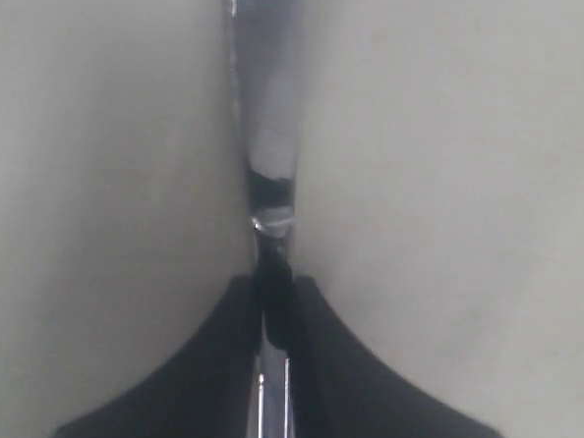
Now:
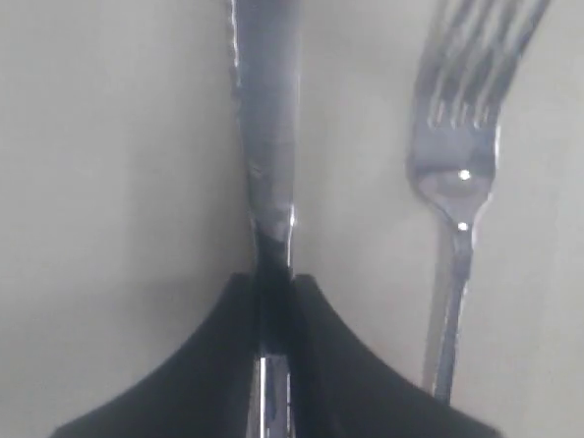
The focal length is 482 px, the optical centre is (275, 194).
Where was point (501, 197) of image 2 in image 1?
out of view
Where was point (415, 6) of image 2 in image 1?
out of view
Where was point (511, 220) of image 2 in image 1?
out of view
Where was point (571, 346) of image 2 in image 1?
out of view
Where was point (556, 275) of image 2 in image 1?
out of view
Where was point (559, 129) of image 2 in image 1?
out of view
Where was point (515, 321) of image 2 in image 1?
out of view
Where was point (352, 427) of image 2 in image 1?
on the gripper
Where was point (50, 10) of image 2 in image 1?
out of view
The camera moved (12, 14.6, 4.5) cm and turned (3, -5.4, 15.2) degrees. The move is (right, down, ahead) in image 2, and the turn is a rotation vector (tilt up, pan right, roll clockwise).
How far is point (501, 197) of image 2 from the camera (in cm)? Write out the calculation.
In image 1: out of view, so can't triangulate
Estimated depth ≈ 12.5 cm
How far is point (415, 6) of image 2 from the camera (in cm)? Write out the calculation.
In image 1: out of view, so can't triangulate
Estimated depth ≈ 11.2 cm
